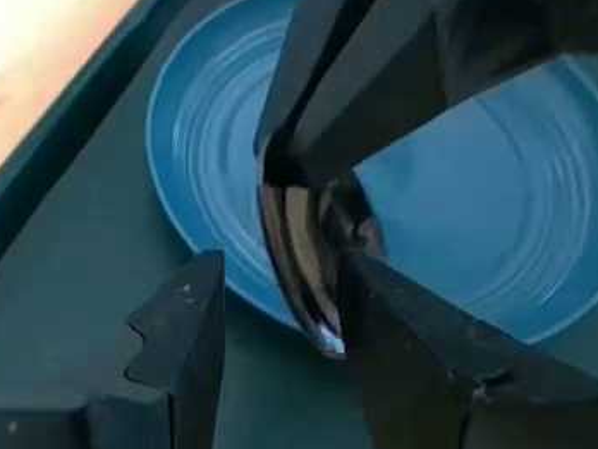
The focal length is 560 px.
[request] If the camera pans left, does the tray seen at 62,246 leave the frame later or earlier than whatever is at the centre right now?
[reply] Later
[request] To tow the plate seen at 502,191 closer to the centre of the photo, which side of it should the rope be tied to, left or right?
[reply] Left
